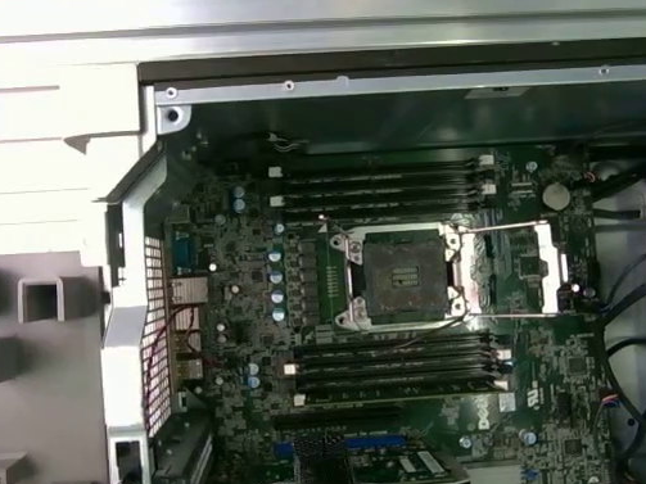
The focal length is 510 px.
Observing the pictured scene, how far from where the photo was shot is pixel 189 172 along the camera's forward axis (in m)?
0.287

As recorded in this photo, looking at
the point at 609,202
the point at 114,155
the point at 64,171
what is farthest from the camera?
the point at 609,202

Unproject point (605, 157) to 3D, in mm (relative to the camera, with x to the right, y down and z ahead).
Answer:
(215, -65, 404)

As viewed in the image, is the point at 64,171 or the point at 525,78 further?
the point at 64,171

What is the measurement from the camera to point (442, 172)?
374mm

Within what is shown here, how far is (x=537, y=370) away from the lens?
1.228ft

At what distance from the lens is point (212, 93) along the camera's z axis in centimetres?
21.5

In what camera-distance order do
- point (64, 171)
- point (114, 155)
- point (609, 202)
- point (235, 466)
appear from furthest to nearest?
point (609, 202) > point (64, 171) > point (235, 466) > point (114, 155)

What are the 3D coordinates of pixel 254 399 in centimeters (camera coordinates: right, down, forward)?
(-4.8, 11.2, 35.4)

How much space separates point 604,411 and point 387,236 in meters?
0.203

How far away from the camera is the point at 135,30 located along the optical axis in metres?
0.383

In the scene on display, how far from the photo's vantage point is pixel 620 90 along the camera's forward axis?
251 millimetres

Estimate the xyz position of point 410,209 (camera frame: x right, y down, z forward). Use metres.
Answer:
(0.062, -0.023, 0.371)

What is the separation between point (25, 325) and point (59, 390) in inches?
2.14

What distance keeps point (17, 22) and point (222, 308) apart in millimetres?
269

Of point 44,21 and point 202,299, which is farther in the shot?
point 44,21

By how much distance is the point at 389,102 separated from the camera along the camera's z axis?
244 millimetres

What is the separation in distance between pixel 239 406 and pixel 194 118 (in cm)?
21.5

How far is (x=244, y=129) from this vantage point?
284 mm

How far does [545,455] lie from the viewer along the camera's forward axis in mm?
370

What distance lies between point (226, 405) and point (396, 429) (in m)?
0.122

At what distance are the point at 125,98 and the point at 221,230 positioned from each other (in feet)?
0.523

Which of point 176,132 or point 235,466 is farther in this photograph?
point 235,466
